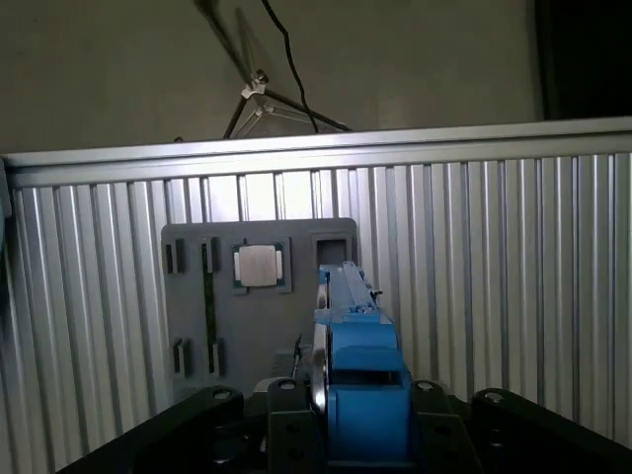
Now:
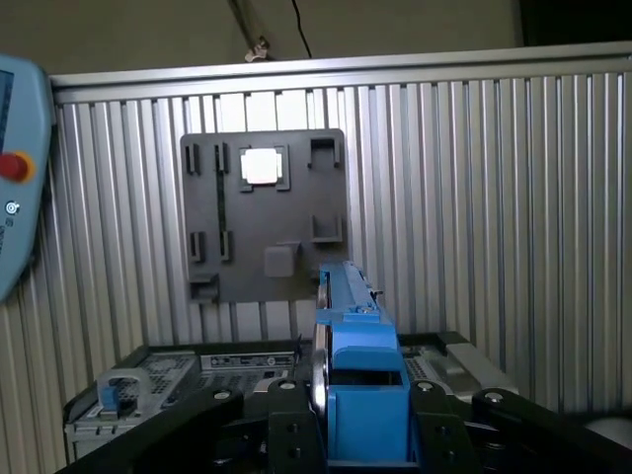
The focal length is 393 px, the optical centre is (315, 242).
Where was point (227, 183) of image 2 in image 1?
[217, 284]
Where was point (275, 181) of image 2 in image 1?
[274, 283]
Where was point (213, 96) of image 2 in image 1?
[200, 178]
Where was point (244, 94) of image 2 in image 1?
[237, 176]
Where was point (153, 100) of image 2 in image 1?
[129, 183]
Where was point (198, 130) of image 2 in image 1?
[183, 220]
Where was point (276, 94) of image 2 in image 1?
[275, 175]
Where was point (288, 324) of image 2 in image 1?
hidden
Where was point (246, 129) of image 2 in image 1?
[240, 218]
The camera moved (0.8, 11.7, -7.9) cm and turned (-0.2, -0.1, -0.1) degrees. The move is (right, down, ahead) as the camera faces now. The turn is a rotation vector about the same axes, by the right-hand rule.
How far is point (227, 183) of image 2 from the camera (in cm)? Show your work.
In image 1: (217, 284)
Lens distortion: small
Without the rotation = (217, 284) rotated by (0.2, 0.1, 0.1) degrees = (218, 282)
Parallax in y = 282 - 183 = 99 px
Pixels from centre = 282 - 242 = 40 px
Depth = (focal length × move down - pixels from centre × move ahead) / parallax = (393 × 11.7 - 40 × (-7.9)) / 99 = (4598.1 - (-316)) / 99 = 4914.1 / 99 = 49.6 cm
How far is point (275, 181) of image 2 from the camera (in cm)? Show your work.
In image 1: (274, 283)
Lens distortion: small
Without the rotation = (274, 283) rotated by (0.2, 0.1, 0.1) degrees = (275, 282)
Parallax in y = 282 - 181 = 101 px
Pixels from centre = 282 - 242 = 40 px
Depth = (focal length × move down - pixels from centre × move ahead) / parallax = (393 × 11.7 - 40 × (-7.9)) / 101 = (4598.1 - (-316)) / 101 = 4914.1 / 101 = 48.7 cm
